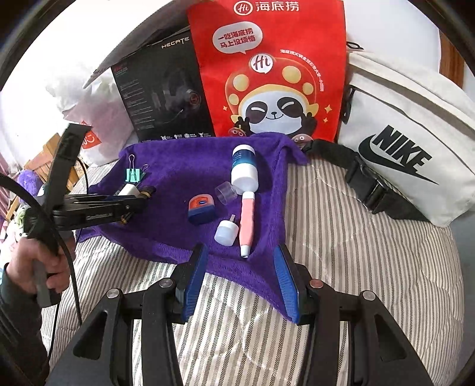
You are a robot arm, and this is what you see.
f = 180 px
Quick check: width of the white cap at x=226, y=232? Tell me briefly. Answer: Something like 0.9 inches.
